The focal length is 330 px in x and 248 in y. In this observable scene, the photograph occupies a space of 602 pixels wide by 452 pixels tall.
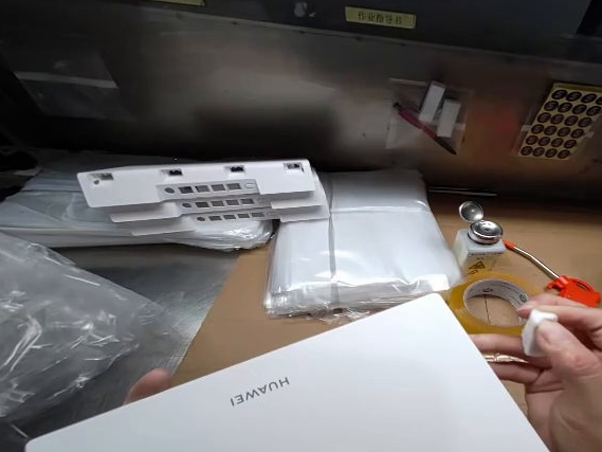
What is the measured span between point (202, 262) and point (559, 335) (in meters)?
0.45

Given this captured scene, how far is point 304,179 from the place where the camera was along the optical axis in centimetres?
44.5

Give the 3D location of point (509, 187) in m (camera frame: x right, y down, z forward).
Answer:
(0.363, -0.102, 0.538)

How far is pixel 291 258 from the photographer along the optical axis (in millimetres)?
433

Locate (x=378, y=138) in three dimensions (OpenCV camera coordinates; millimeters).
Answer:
(128, -191, 579)

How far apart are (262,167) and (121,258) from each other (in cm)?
25.1

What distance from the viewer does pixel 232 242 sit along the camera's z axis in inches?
19.09

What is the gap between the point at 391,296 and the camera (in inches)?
14.44

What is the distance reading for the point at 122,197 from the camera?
45.4 centimetres

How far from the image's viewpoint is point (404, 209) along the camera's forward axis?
479 mm

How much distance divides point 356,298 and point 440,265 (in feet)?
0.38

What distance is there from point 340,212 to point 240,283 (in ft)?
0.58

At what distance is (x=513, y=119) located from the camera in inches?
17.74

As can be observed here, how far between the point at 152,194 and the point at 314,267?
0.647 ft

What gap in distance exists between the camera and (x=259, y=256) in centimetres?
48.9

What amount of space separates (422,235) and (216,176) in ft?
0.85

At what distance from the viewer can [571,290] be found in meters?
0.33

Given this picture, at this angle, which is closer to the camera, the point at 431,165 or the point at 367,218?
the point at 367,218

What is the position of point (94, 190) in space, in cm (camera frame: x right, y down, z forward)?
(-19.7, -4.2, 45.8)
